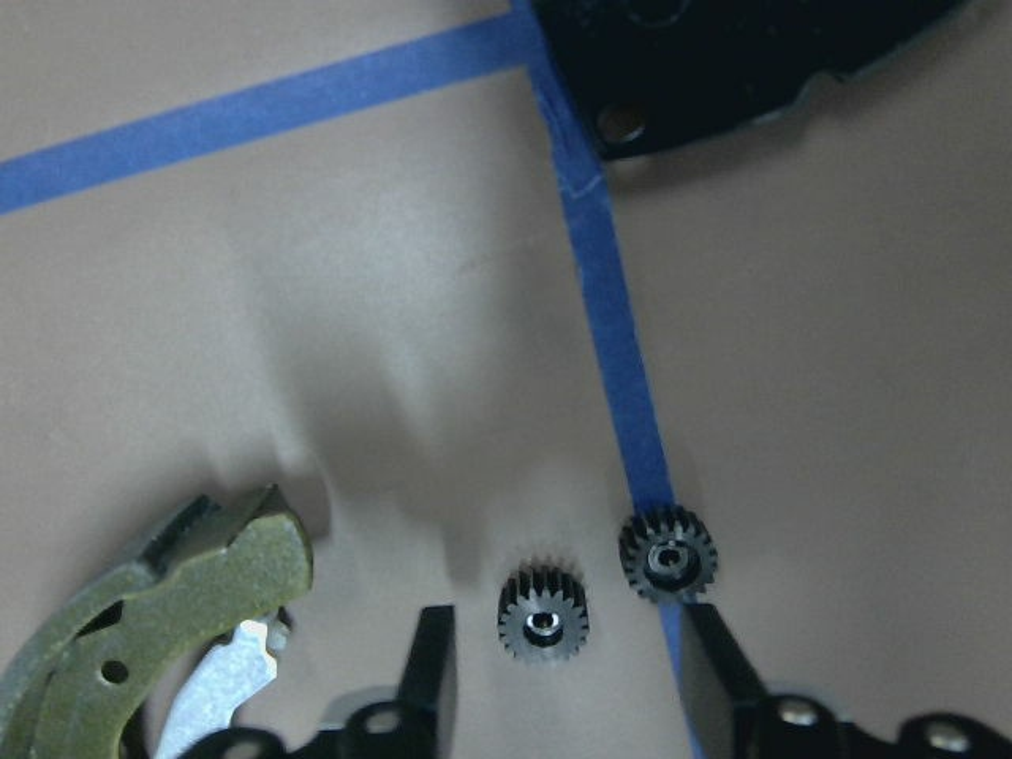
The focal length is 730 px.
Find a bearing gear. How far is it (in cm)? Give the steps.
Location: (543, 601)
Endpoints: (543, 566), (543, 661)
Apparent span = 661 − 566 = 95 px
True span ≈ 2.2 cm
Distance = focal length × true span ÷ apparent span = 730 × 2.2 ÷ 95 = 16.9 cm
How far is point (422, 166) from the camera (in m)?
0.155
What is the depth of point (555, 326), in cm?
16.4
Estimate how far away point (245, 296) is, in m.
0.162
